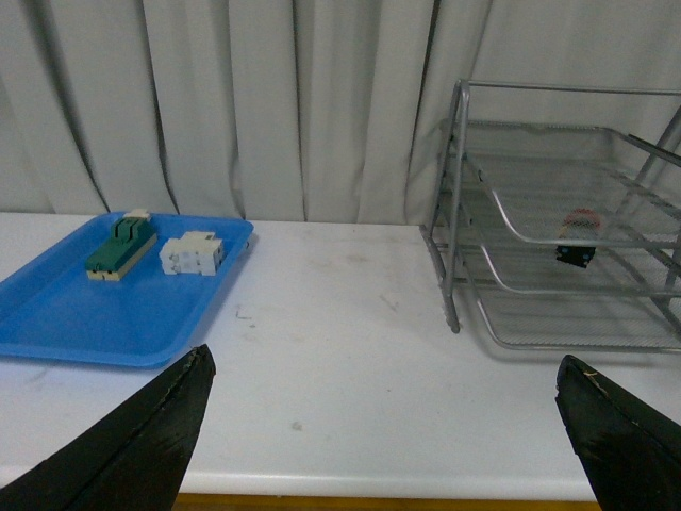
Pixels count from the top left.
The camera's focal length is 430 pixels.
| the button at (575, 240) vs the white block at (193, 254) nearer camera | The button |
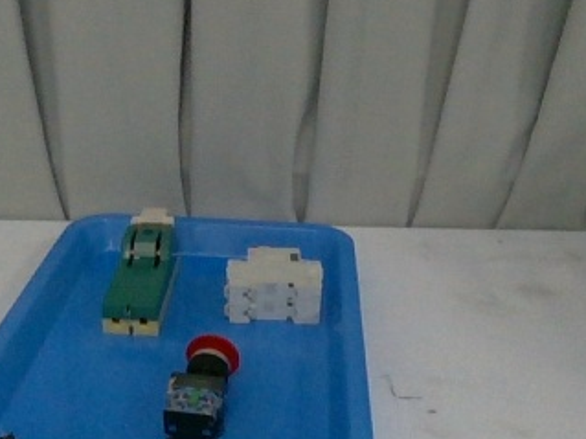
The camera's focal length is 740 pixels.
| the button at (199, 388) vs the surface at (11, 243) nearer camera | The button at (199, 388) |
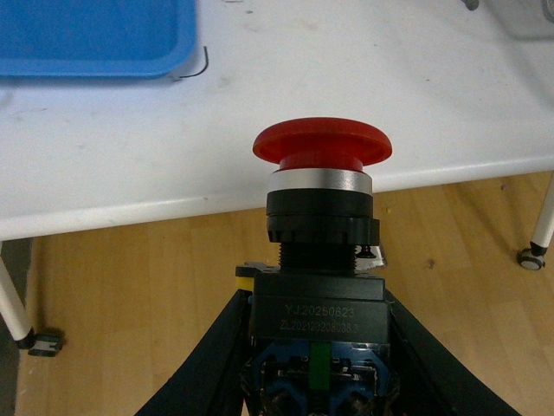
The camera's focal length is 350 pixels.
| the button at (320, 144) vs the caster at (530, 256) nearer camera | The button |
